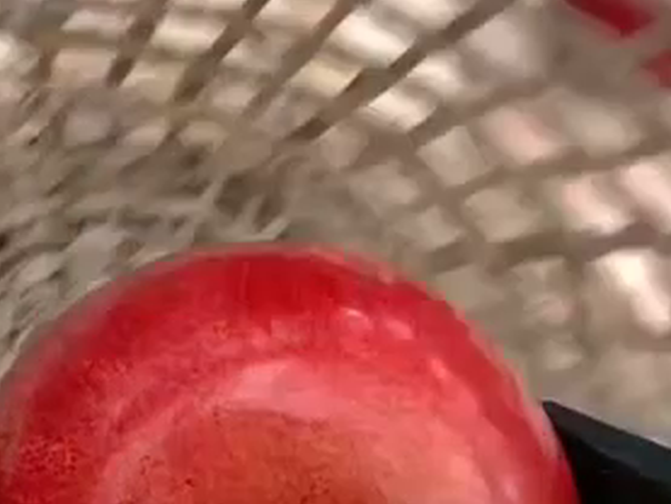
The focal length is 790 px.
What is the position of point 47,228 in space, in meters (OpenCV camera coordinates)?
(-0.089, -0.007, 0.231)

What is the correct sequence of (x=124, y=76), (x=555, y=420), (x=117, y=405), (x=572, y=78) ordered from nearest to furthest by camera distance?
(x=117, y=405), (x=555, y=420), (x=572, y=78), (x=124, y=76)

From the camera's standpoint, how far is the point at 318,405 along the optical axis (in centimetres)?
7.7

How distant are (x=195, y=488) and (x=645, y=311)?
171mm

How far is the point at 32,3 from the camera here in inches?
8.28

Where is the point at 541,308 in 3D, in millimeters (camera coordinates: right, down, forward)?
(56, 16, 235)

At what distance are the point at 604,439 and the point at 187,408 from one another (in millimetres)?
52

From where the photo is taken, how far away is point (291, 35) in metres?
0.231

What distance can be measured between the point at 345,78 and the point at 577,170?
6.9 cm

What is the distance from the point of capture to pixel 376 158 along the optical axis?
25.0 cm

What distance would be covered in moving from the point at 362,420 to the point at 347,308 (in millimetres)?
12

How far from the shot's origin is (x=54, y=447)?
7.4cm

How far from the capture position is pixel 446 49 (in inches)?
8.66

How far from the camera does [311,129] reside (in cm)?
25.3

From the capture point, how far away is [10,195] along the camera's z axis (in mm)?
236

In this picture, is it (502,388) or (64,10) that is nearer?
(502,388)

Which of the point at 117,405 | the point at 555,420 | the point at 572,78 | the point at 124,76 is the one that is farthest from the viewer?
the point at 124,76

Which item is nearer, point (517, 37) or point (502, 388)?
point (502, 388)

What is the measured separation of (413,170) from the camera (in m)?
0.246

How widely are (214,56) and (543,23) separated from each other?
9.3cm

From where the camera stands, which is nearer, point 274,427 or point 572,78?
point 274,427

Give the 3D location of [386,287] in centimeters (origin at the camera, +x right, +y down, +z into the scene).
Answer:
(0.5, 0.4, 9.0)
